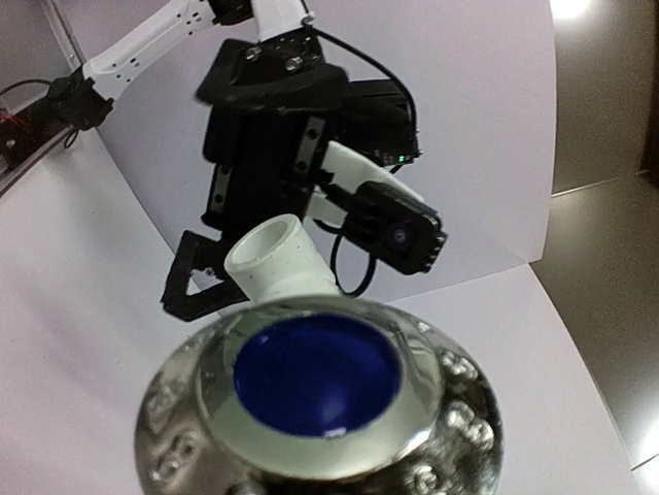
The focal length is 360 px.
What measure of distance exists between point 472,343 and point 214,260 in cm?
82.1

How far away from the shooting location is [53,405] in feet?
1.18

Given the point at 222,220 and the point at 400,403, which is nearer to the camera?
the point at 400,403

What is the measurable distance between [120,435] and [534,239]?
3.578ft

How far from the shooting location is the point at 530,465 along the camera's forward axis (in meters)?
0.57

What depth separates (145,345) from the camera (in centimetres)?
61.7

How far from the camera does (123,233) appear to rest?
63.6 cm

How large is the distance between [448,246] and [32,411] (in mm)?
942

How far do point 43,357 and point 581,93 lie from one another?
1.61m

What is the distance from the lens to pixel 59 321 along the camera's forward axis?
42.2cm

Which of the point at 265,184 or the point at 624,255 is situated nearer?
the point at 265,184

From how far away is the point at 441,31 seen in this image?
1.818 feet

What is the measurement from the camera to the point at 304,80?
0.14 m

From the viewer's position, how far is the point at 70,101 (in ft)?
1.22

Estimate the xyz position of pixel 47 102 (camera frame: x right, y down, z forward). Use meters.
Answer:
(-0.405, -0.215, 0.386)

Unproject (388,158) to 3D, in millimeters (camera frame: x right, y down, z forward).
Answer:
(49, -66, 253)

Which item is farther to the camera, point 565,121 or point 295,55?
point 565,121
